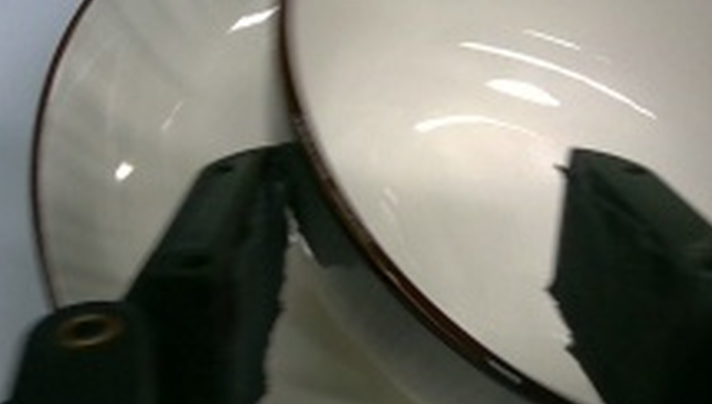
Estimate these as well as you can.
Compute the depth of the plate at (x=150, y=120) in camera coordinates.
Approx. 15.4 cm
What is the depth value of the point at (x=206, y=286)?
Approx. 7.0 cm
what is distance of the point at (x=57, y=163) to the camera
Approx. 12.6 cm
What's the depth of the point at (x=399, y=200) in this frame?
Approx. 16.2 cm
